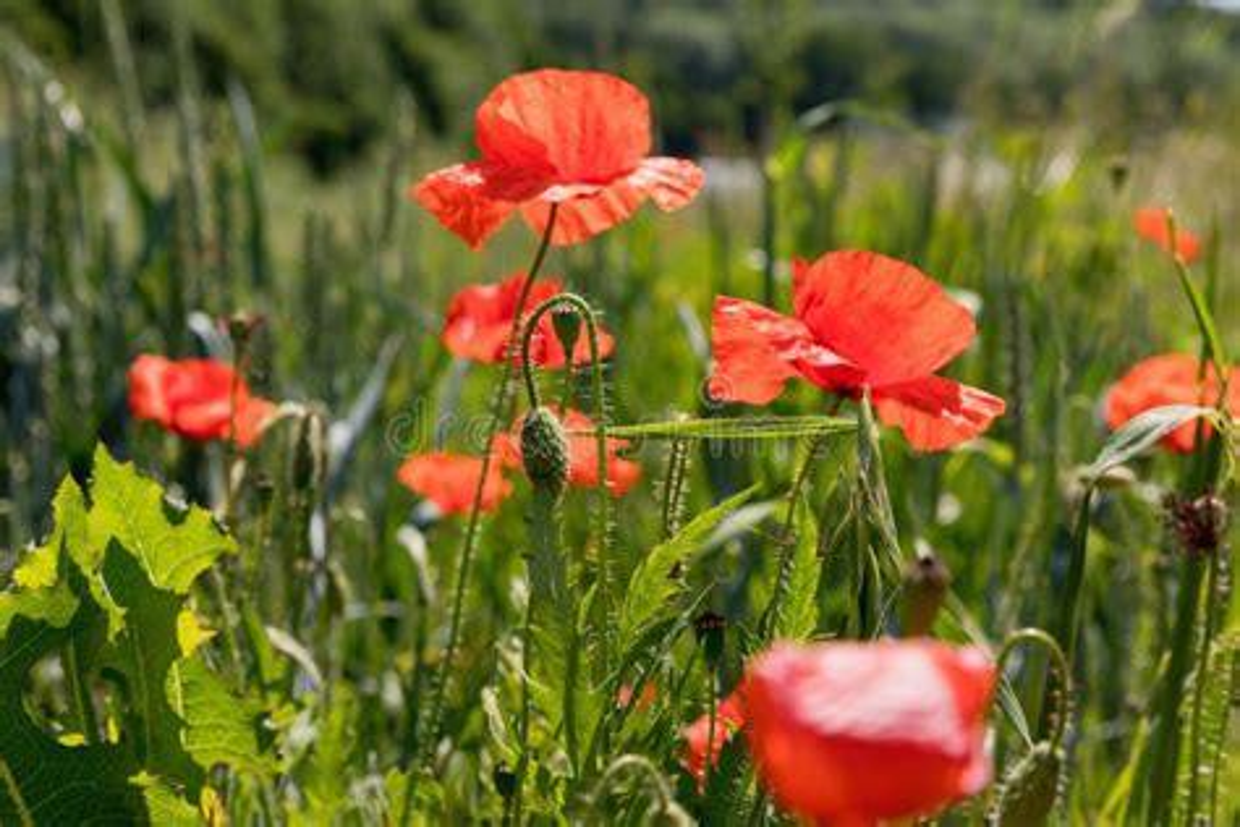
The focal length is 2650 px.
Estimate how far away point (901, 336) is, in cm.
63.6
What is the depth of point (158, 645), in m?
0.657
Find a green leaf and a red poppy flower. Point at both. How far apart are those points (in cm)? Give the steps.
Green leaf: pixel (731, 427), depth: about 57.0 cm
Red poppy flower: pixel (856, 346), depth: about 63.7 cm
Offset in the image plane: about 3.8 cm
Depth offset = 63.7 - 57.0 = 6.7 cm
Distance = sqrt(offset in the image plane^2 + depth offset^2) = sqrt(3.8^2 + 6.7^2) = 7.7 cm
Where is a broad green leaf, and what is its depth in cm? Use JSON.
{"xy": [660, 569], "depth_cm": 60.7}
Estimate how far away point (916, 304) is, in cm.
63.7
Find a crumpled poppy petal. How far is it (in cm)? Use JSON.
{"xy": [880, 315], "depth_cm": 63.3}
